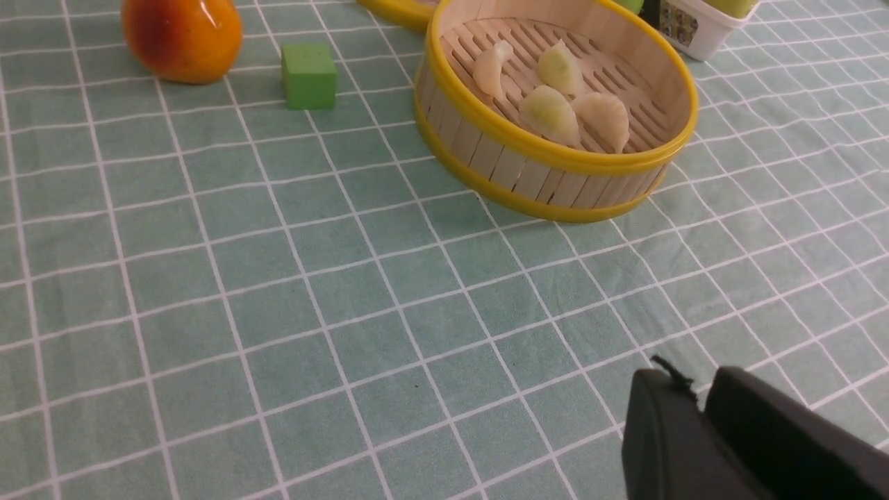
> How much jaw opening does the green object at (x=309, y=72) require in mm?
The green object at (x=309, y=72): about 39 millimetres.
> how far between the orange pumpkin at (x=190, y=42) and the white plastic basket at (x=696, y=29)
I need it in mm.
About 477 millimetres apart.
